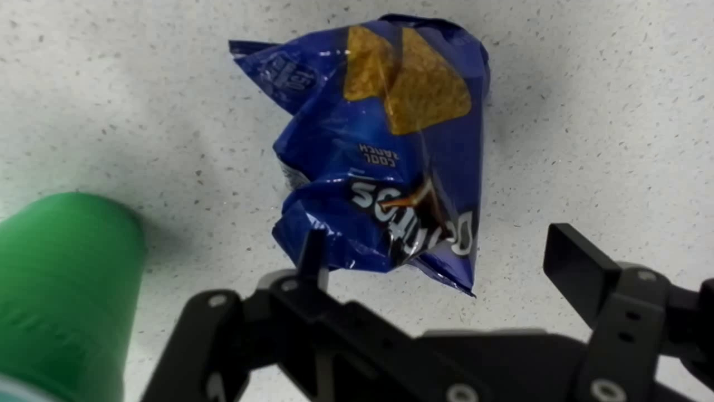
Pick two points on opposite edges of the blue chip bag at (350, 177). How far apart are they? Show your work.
Physical size ≈ 9.0 cm
Endpoints: (343, 267), (362, 24)
Size in pixels = √((362 - 343)² + (267 - 24)²) = 244 px
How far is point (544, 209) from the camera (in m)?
0.26
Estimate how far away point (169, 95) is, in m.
0.18
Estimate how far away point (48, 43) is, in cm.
16.2
